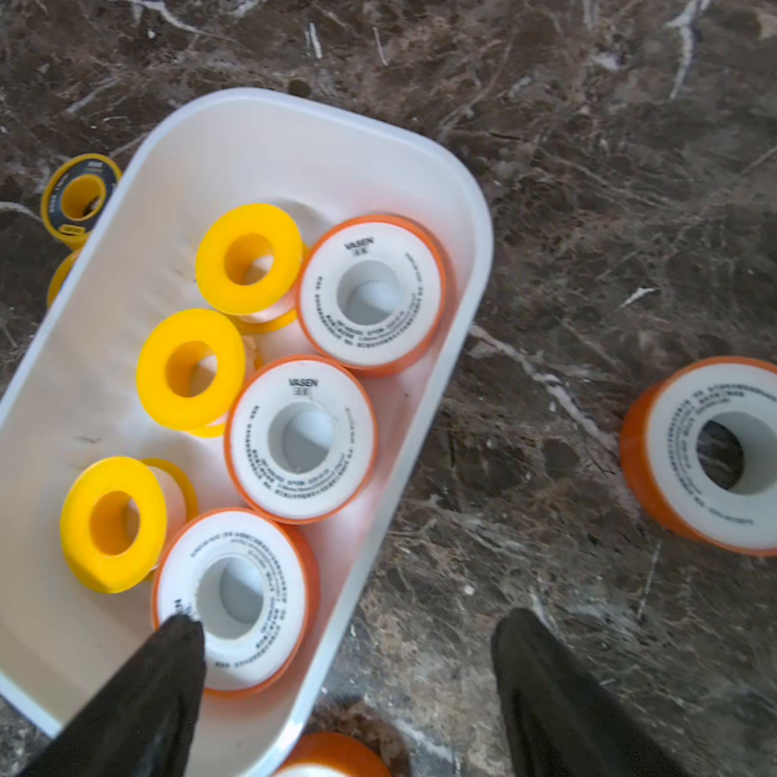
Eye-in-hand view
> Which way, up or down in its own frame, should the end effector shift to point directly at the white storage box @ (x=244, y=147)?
Up.
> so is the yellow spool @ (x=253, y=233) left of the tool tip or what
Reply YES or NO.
YES.
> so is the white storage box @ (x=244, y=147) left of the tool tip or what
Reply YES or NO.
YES.
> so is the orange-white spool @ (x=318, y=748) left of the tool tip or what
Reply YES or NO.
YES.
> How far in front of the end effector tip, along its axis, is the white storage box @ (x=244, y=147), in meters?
0.177 meters.
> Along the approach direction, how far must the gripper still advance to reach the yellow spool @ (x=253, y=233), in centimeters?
16.9 centimeters.
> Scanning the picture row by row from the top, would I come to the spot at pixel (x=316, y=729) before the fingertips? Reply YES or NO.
NO.
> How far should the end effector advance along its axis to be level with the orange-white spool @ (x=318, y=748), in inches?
1.5 inches.
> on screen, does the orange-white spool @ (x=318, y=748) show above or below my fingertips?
Below.
